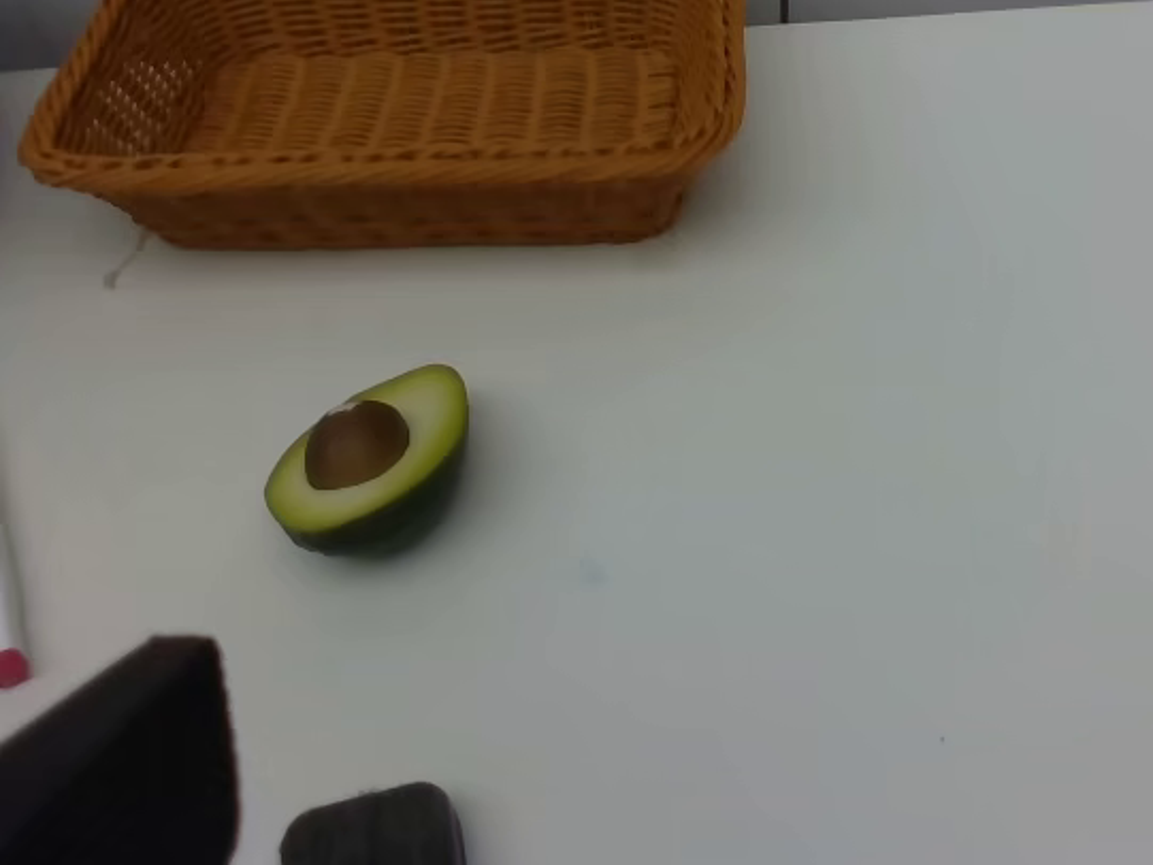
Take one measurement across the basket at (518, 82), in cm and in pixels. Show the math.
True size ≈ 28.5 cm
Edge pixels: (48, 90), (743, 76)
Size in pixels = sqrt((743 - 48)^2 + (90 - 76)^2) = 695 px
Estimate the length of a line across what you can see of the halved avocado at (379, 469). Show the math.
True size ≈ 7.2 cm
Edge pixels: (286, 529), (468, 413)
Size in pixels = sqrt((468 - 286)^2 + (529 - 413)^2) = 216 px
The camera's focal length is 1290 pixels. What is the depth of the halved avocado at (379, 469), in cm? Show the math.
Depth = focal length * true size / size in pixels = 1290 * 7.2 / 216 = 43.0 cm
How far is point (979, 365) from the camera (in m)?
0.504
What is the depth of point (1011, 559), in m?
0.444
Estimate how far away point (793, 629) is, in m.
0.429
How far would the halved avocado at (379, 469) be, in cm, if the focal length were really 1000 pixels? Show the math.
Depth = focal length * true size / size in pixels = 1000 * 7.2 / 216 = 33.3 cm
